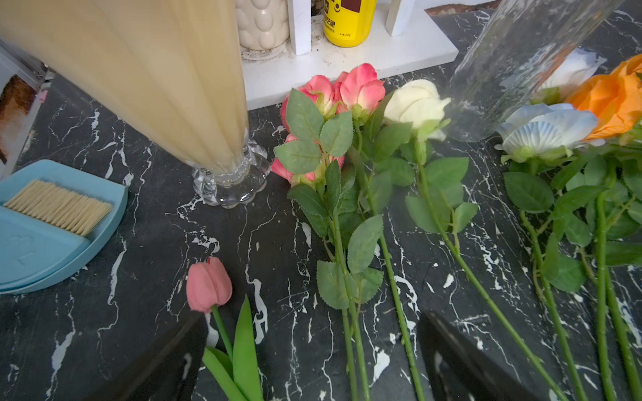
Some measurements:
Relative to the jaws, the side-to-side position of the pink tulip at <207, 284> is 9.2 cm left.
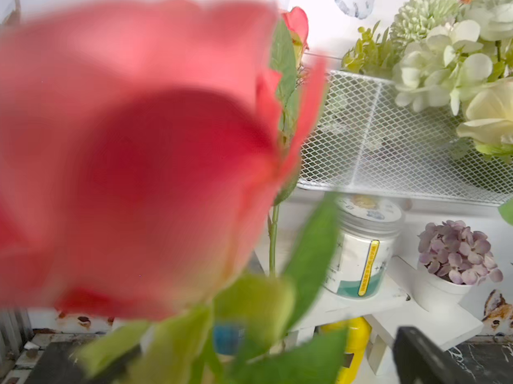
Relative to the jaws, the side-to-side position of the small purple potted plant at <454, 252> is 23.6 cm right.
